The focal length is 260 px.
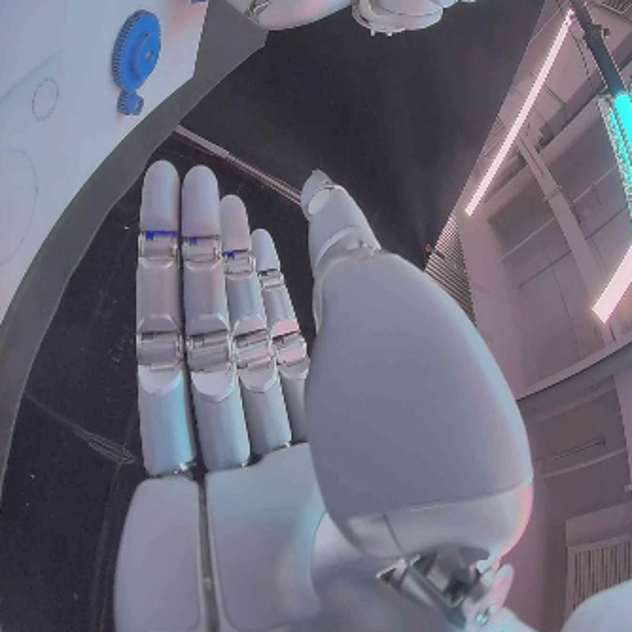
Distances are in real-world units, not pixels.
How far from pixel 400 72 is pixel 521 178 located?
2.162 m

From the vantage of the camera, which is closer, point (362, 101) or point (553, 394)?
point (362, 101)

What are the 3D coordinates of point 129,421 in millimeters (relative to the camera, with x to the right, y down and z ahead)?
(-488, 227, 555)

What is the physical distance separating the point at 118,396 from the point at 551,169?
3572 millimetres

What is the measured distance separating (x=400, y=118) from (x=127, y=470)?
1401 mm

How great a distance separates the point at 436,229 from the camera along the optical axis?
1.275 meters

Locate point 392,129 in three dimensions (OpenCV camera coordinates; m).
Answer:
(0.336, -0.665, 0.978)

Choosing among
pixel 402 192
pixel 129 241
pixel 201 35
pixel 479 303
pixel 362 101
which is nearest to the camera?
pixel 201 35

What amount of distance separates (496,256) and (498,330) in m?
0.754

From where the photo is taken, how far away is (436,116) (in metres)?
0.941

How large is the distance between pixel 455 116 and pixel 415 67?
28.5 centimetres

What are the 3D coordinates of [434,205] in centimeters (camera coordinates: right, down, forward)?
(62.2, -46.4, 119.7)

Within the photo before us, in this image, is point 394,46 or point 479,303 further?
point 479,303

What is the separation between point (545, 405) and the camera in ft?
4.581

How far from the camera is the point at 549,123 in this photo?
1.796m

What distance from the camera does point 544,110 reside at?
1760 mm

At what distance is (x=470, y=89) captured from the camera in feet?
2.822

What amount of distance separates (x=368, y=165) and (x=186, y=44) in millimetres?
983

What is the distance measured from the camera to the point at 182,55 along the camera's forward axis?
0.749 ft

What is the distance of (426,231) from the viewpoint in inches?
50.35

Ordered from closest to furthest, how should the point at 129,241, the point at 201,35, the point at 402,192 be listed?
the point at 201,35
the point at 129,241
the point at 402,192

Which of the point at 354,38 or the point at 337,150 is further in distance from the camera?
the point at 337,150

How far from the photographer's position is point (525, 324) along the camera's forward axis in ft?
6.419
